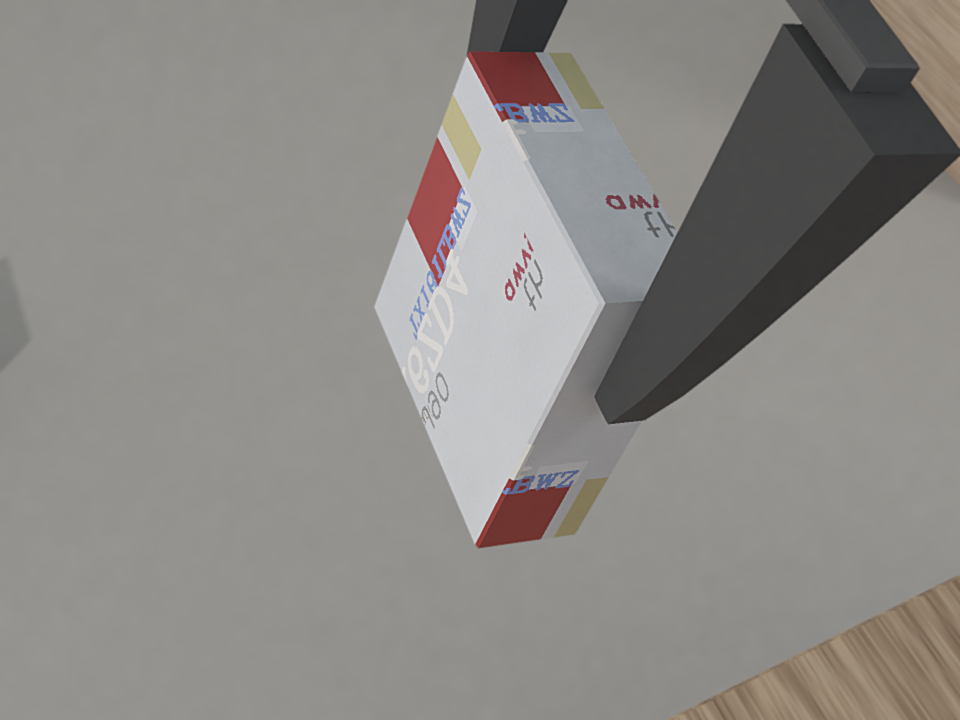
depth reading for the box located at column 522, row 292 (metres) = 0.33
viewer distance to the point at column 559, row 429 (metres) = 0.34
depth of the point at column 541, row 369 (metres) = 0.33
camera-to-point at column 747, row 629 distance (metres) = 1.21
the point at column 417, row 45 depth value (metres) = 1.74
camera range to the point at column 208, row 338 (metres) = 1.53
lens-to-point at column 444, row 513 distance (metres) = 1.34
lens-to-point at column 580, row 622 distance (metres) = 1.25
